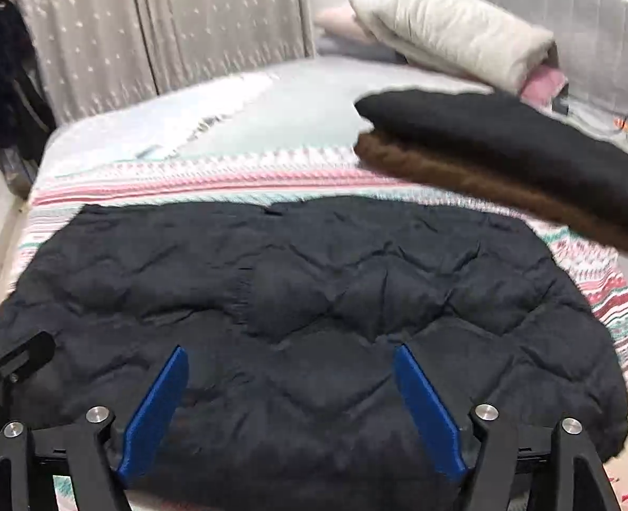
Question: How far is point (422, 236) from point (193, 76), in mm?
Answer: Roughly 2429 mm.

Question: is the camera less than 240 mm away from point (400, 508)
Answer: yes

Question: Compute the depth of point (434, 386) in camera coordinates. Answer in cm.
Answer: Maybe 9 cm.

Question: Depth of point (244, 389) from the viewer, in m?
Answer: 0.18 m from the camera.

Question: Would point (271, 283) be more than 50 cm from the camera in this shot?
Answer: no

